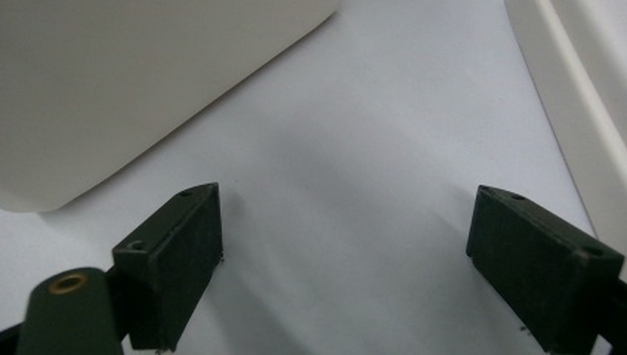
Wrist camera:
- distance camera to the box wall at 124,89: 10 cm.
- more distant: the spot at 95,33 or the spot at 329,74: The spot at 329,74.
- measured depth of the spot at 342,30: 15 cm.
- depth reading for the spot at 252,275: 9 cm.
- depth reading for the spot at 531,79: 14 cm.
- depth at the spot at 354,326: 10 cm.
